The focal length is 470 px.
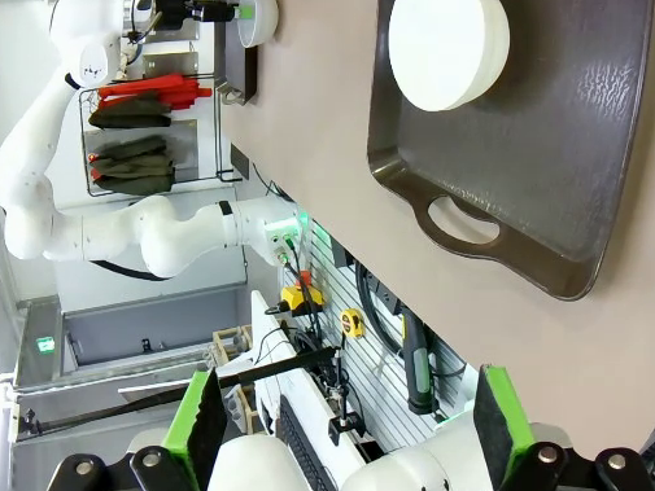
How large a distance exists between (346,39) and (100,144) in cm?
397.4

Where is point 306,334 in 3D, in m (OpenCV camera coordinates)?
(-0.054, 0.232, 1.203)

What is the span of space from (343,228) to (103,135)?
12.892 ft

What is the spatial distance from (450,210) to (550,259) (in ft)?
0.38

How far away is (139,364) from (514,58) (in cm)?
423.3

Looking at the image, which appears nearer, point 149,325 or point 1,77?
point 1,77

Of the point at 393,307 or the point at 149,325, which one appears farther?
the point at 149,325

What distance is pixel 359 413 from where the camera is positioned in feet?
3.34

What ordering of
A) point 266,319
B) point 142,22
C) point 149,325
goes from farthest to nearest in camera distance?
point 149,325 > point 266,319 > point 142,22

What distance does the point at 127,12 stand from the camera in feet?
2.11

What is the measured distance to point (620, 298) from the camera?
0.875 feet

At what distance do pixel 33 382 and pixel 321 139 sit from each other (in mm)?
3717

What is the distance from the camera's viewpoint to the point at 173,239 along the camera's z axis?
3.353 feet

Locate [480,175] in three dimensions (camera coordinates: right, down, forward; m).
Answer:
(0.127, -0.059, 0.376)

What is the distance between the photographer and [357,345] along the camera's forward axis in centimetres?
98.5

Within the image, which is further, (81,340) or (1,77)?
(81,340)

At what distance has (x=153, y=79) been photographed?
3.81m

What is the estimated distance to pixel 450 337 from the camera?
1.474 ft

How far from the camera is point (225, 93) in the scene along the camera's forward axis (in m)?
1.03

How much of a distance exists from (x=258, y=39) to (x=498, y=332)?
636 millimetres

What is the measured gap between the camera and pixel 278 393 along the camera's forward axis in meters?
1.40

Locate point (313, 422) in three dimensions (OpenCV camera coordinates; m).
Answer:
(-0.038, 0.457, 1.152)

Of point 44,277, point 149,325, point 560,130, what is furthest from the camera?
point 149,325
